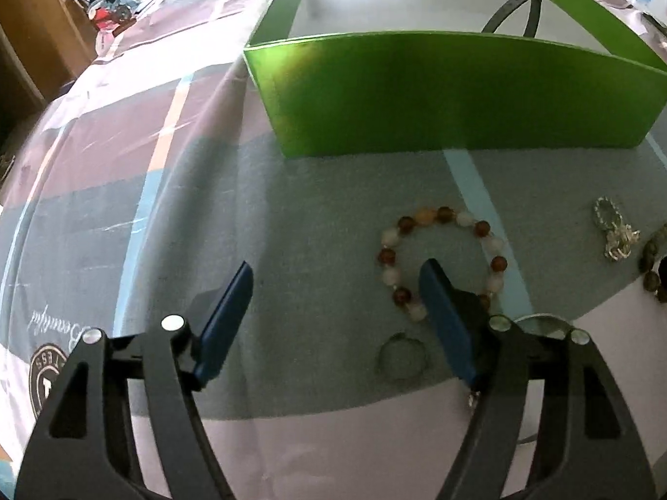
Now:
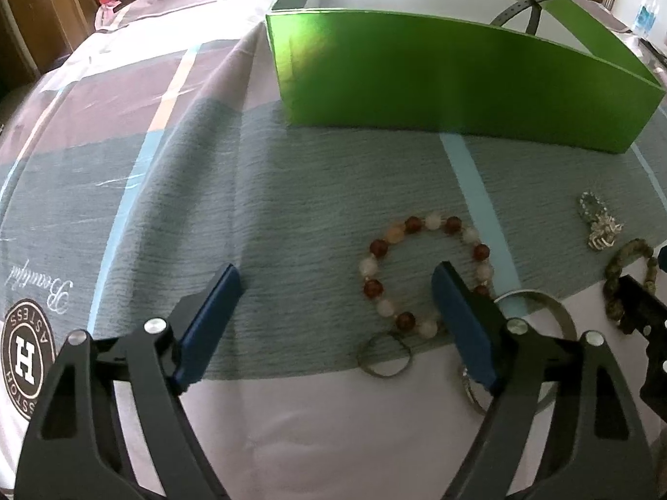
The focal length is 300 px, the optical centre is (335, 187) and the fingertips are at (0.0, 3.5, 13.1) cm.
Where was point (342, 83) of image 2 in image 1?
[332, 111]
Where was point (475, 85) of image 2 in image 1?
[473, 97]
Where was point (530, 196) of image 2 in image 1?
[542, 210]
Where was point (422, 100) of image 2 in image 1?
[418, 119]
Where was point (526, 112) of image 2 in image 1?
[532, 119]
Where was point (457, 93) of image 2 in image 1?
[455, 108]
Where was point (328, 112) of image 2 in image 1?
[322, 141]
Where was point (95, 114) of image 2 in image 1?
[96, 155]
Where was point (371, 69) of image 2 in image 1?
[359, 93]
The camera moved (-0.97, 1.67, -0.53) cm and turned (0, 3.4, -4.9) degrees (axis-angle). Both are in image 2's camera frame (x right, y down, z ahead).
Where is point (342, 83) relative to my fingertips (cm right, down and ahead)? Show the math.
Same point in image 1: (332, 111)
Lens distortion: too large to triangulate
Depth by eye ≈ 14.7 cm
Right of the camera ≈ 0.4 cm
Down from the camera ≈ -5.3 cm
From the fingertips = (right, down, depth) − fingertips = (0.4, -5.3, 14.7) − (0.0, 3.5, 13.1) = (0.4, -8.8, 1.6) cm
Between the fingers? no
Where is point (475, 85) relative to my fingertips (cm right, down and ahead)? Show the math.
Same point in image 1: (473, 97)
Lens distortion: too large to triangulate
Depth by eye ≈ 13.9 cm
Right of the camera ≈ 7.4 cm
Down from the camera ≈ -5.4 cm
From the fingertips = (right, down, depth) − fingertips = (7.4, -5.4, 13.9) − (0.0, 3.5, 13.1) = (7.4, -8.9, 0.8) cm
Between the fingers? no
